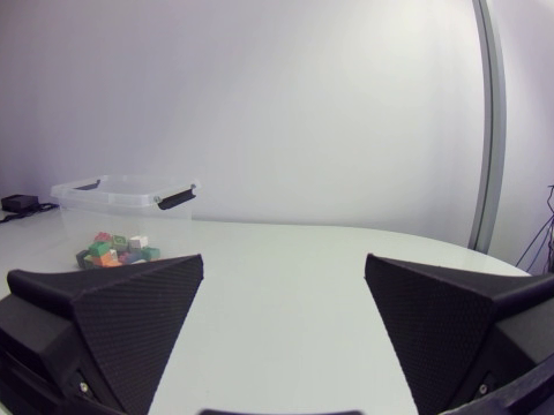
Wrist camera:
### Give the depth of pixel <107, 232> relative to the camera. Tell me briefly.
The z-distance from the camera to pixel <107, 232> is 373 millimeters.

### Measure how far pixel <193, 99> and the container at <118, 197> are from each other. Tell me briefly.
Between pixel <193, 99> and the container at <118, 197>, the distance is 517 millimeters.

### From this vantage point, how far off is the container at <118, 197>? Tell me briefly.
The range from the camera to the container at <118, 197> is 331 millimeters.

